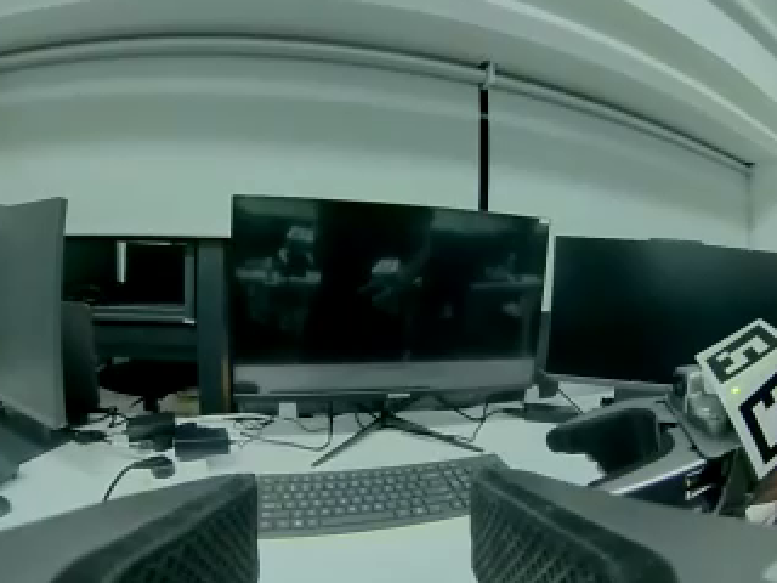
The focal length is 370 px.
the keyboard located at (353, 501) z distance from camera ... 19.5 inches
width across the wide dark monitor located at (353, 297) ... 13.9 inches
